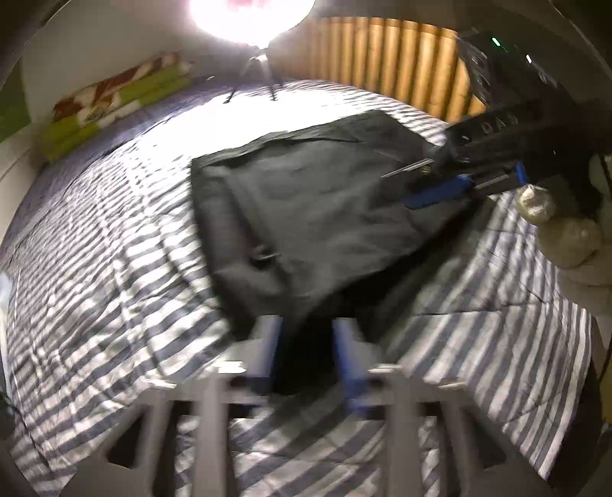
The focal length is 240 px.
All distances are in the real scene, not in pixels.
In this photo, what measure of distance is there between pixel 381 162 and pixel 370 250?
137 mm

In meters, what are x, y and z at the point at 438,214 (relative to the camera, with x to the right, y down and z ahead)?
(0.136, -0.048, 0.212)

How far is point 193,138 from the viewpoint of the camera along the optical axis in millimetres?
376

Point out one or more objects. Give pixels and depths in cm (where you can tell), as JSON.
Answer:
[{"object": "striped bedspread", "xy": [100, 290]}, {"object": "tripod", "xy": [263, 60], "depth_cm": 43.6}, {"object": "wooden slat headboard", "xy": [382, 64]}]

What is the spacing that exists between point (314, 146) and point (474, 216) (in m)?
0.228

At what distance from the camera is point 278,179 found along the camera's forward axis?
0.795 ft

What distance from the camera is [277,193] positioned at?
0.757 ft

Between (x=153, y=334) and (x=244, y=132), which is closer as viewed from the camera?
(x=153, y=334)

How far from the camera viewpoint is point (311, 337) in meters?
0.157

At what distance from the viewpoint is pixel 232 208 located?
0.218 metres

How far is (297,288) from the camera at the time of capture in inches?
6.67

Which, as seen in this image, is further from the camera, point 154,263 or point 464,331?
point 154,263

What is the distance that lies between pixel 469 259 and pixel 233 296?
0.760ft

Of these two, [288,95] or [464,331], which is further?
[288,95]

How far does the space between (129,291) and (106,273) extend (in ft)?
0.180

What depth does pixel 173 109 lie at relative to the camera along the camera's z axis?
0.574 meters

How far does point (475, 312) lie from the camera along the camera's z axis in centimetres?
16.9

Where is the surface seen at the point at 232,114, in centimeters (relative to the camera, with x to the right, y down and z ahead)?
(-16.9, -33.6, 44.4)
